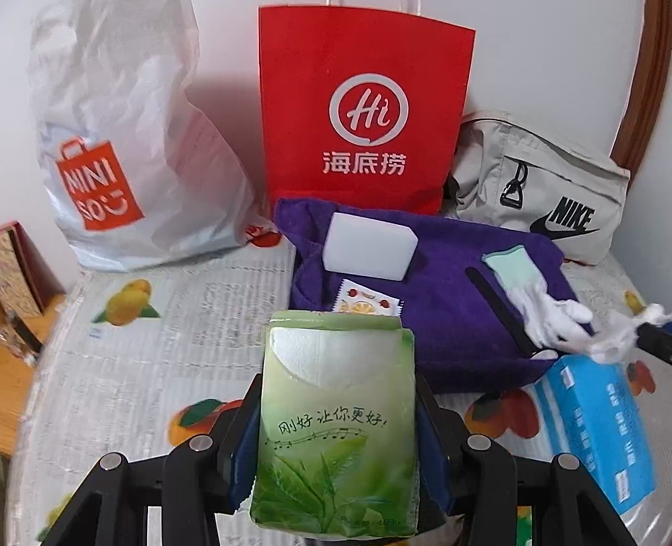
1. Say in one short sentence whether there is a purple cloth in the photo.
Yes, there is a purple cloth in the photo.
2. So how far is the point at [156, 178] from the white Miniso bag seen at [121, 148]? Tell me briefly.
It's about 4.5 cm.
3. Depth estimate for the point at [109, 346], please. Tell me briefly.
25.6 cm from the camera.
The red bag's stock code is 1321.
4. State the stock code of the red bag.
1321
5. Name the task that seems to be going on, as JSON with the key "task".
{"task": "picking up or moving a green pack with a gripper"}
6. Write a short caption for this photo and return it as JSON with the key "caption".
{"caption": "A gripper holds a green pack above a fruit-printed cover with bags and a purple cloth behind it"}
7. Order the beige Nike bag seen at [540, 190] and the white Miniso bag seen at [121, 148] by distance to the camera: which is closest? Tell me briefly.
Looks like the white Miniso bag.
